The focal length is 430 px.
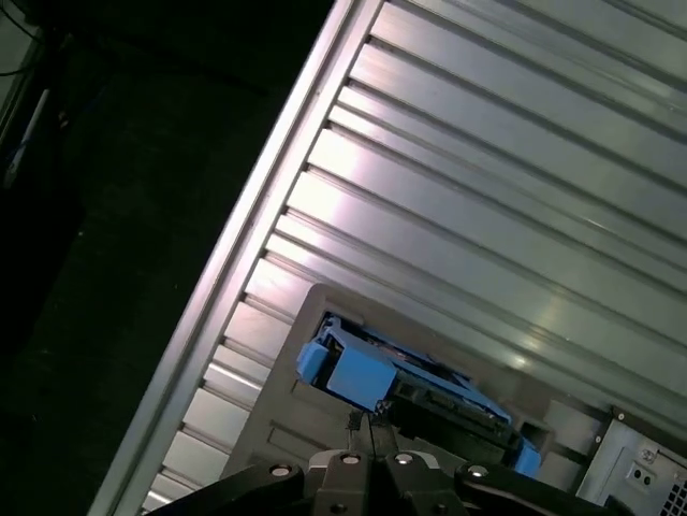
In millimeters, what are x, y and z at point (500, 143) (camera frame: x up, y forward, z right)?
(99, 351, 130)

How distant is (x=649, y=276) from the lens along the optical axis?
1.148 feet

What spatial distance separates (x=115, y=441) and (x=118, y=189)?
2.279ft

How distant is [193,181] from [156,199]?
117 mm

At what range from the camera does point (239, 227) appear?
351mm

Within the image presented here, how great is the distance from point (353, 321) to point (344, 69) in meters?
0.208

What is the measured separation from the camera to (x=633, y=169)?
350 millimetres

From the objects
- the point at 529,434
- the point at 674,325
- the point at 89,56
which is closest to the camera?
the point at 529,434

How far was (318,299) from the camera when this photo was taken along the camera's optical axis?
34.4 centimetres

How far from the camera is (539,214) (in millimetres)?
350

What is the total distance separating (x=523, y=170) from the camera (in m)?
0.351

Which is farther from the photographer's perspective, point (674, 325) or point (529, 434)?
point (674, 325)

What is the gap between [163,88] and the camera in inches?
46.22

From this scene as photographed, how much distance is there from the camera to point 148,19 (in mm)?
1172

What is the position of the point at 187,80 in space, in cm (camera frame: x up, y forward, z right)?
(50.8, 117.3, -43.5)

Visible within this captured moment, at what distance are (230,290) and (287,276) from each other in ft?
0.159

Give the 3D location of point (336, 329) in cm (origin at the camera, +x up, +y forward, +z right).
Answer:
(-3.7, 23.5, -0.4)

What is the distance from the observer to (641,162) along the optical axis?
0.349m

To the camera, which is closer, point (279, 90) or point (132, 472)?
point (132, 472)

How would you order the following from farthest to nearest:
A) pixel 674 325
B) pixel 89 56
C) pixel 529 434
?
pixel 89 56
pixel 674 325
pixel 529 434

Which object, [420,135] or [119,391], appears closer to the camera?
[420,135]

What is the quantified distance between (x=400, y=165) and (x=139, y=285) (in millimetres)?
1028

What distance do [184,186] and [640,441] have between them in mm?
1132
